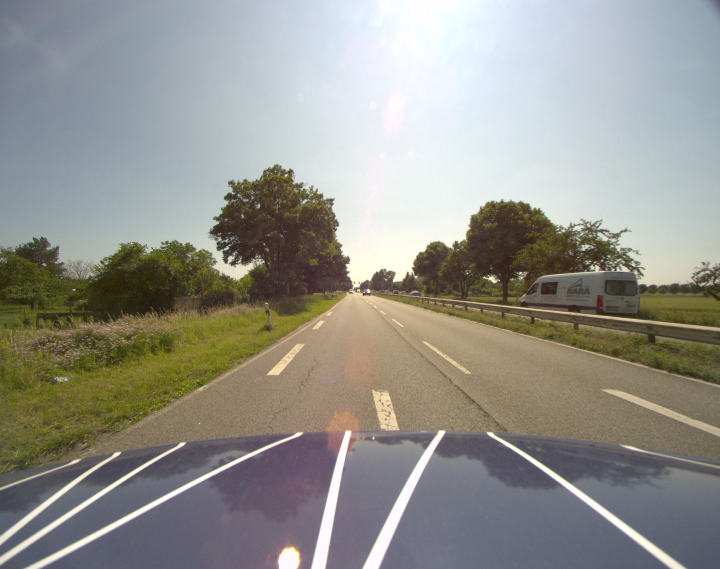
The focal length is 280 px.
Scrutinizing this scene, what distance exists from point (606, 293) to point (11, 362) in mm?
20145

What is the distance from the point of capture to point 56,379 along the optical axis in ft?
14.8

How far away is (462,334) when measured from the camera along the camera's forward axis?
992 centimetres

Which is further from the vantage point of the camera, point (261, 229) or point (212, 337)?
point (261, 229)

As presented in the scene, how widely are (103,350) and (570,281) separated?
797 inches

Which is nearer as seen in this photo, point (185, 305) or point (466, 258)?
point (185, 305)

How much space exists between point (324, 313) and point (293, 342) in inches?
412

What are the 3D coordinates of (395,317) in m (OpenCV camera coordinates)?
(1.99, 1.91, 15.81)

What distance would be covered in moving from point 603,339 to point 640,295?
7072 mm

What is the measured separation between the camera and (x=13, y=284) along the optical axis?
103 feet

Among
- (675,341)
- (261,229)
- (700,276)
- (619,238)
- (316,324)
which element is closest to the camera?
(675,341)

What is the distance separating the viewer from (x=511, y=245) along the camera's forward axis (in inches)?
1350

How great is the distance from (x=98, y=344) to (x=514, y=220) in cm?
3940

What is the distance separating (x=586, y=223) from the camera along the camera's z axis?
24273 millimetres

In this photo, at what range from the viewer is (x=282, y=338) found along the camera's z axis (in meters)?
9.34

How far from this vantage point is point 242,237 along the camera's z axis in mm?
23579

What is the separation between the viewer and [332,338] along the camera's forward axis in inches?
368

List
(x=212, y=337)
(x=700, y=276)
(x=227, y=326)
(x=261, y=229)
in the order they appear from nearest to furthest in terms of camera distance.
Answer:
(x=212, y=337)
(x=227, y=326)
(x=261, y=229)
(x=700, y=276)

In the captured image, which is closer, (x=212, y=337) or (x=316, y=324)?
(x=212, y=337)

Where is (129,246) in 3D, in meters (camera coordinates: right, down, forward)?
(-15.21, -2.48, 17.58)

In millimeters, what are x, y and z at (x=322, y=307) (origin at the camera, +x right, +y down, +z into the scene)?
(-3361, 2059, 24229)

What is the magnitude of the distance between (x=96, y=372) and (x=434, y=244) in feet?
255

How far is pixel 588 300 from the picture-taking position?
14.7 meters
